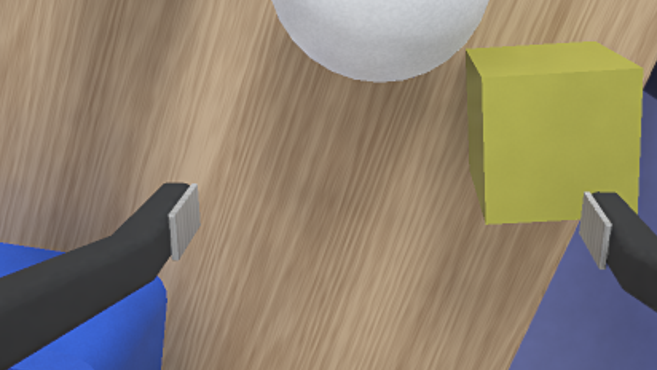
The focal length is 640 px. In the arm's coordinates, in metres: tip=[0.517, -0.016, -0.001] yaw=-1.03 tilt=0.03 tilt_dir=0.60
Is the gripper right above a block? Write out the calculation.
Block: pixel (552, 128)
Spot straight below the gripper: (392, 141)
Offset right in the image ≈ 0.040 m
Offset up in the image ≈ 0.018 m
Image right, in the arm's axes = (cos(yaw), sin(yaw)) = (cos(-1.03), sin(-1.03)) = (0.515, -0.857)
Image up, in the arm's axes = (-sin(yaw), cos(yaw)) = (0.857, 0.515)
Move = offset right × image right + offset up × image up = 0.040 × (0.515, -0.857) + 0.018 × (0.857, 0.515) = (0.036, -0.025) m
Target = tip + move = (0.517, -0.016) + (0.036, -0.025) = (0.553, -0.041) m
Distance to move = √(0.036² + (-0.025)²) = 0.044 m
Lined up (within 0.02 m)? 0.044 ≥ 0.02, so no
